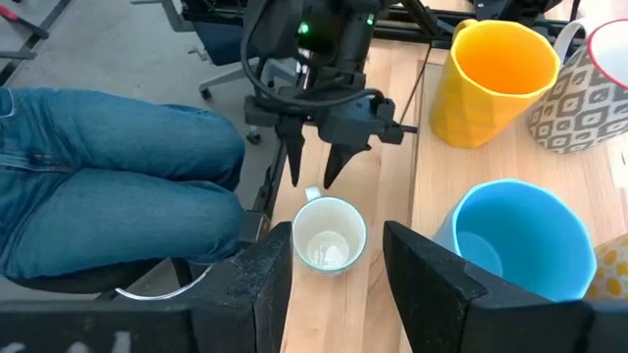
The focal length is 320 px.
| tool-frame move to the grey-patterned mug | right by 0.220 m, then up by 0.012 m, then forward by 0.177 m |
